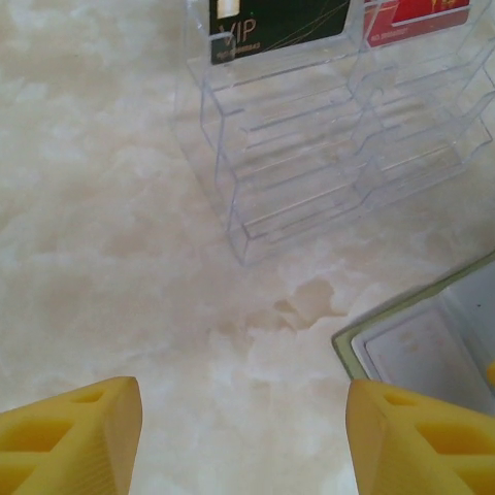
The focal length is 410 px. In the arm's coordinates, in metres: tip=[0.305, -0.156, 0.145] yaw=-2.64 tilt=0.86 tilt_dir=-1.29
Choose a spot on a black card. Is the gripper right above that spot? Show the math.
Black card: at (276, 21)
Spot straight below the gripper: (181, 406)
Gap right in the image ≈ 0.027 m
Gap up in the image ≈ 0.179 m
Image right, in the arm's axes = (cos(yaw), sin(yaw)) = (cos(-2.64), sin(-2.64)) = (-0.877, -0.481)
Image up, in the arm's axes = (-sin(yaw), cos(yaw)) = (0.481, -0.877)
Move = gap right · image right + gap up · image up = 0.027 · (-0.877, -0.481) + 0.179 · (0.481, -0.877) = (0.062, -0.170) m
Target = tip + move = (0.305, -0.156) + (0.062, -0.170) = (0.367, -0.326) m
Distance to move = √(0.062² + (-0.170)²) = 0.181 m
Lined up (within 0.02 m)? 0.181 ≥ 0.02, so no
